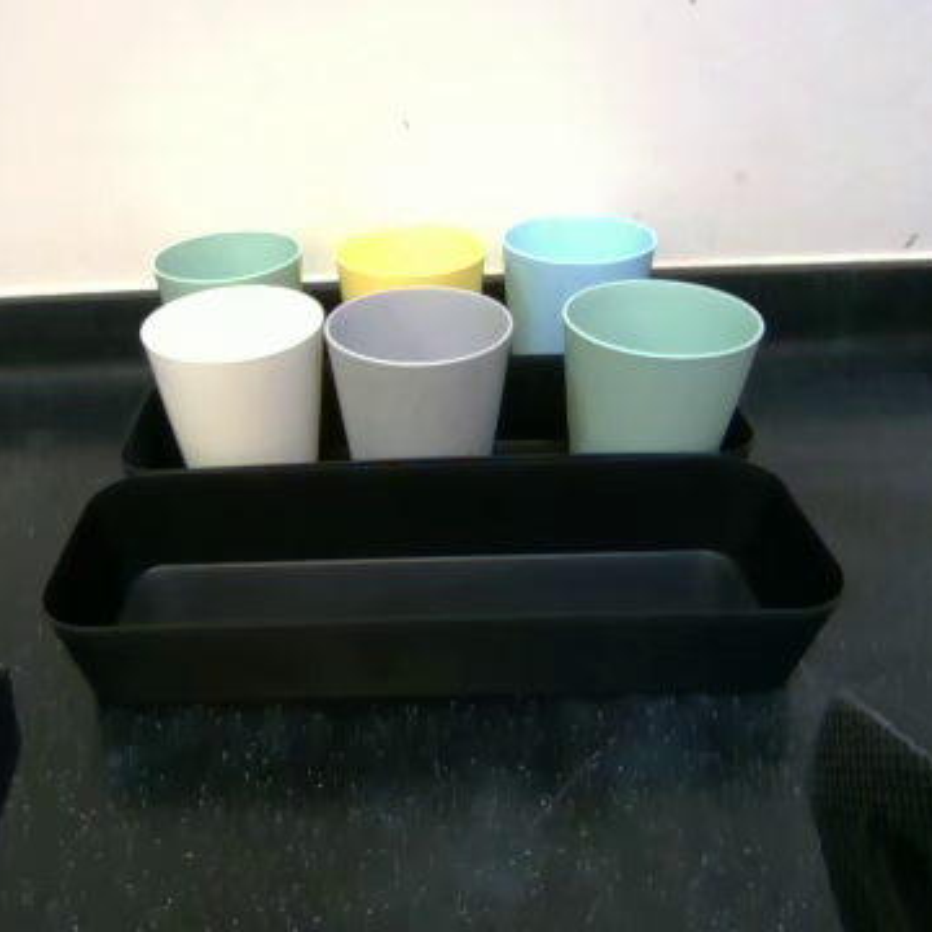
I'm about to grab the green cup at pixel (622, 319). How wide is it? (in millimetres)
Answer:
66 millimetres
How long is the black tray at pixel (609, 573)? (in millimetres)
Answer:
259 millimetres
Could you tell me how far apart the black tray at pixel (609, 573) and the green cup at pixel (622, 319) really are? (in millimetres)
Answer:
110 millimetres
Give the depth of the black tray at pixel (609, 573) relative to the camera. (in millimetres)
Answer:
329 millimetres
